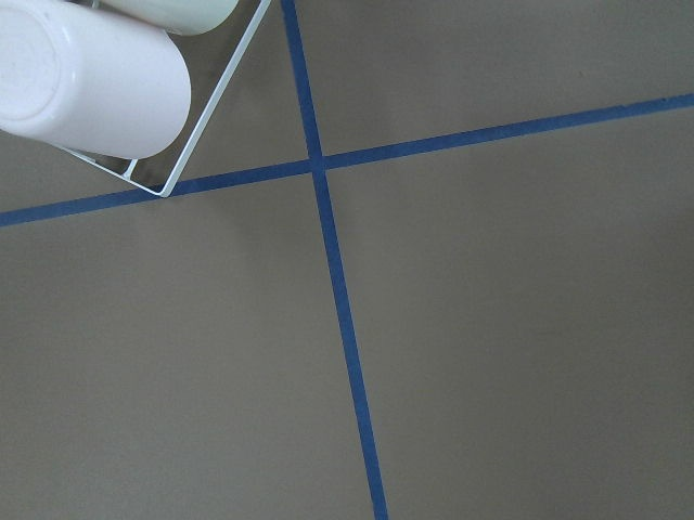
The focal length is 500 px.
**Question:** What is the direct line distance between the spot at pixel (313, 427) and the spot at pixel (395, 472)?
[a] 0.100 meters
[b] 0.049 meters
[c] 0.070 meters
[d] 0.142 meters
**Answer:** [c] 0.070 meters

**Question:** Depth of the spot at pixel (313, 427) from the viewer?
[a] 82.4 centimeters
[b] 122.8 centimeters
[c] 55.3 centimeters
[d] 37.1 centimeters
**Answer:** [d] 37.1 centimeters

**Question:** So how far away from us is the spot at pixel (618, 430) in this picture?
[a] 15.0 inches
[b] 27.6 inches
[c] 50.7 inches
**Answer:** [a] 15.0 inches

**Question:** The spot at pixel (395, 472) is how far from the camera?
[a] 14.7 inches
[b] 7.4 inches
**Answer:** [a] 14.7 inches

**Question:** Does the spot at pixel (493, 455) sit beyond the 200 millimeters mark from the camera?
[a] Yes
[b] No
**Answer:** [a] Yes

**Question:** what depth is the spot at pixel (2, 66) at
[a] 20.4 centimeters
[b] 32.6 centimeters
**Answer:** [a] 20.4 centimeters

